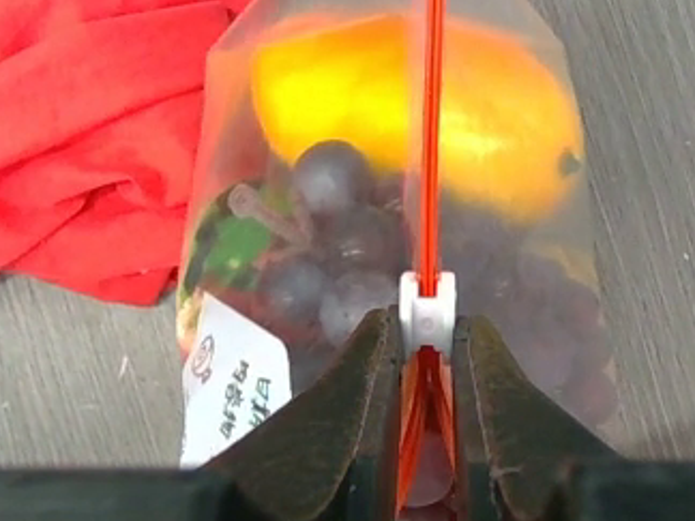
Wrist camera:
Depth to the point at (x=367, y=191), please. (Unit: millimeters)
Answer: 214
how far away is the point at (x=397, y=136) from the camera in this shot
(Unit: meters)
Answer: 0.223
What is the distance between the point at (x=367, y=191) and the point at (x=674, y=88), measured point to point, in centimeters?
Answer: 23.3
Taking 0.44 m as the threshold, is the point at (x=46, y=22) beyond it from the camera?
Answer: no
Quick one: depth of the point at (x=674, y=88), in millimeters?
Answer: 381
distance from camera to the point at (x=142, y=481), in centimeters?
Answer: 3.6
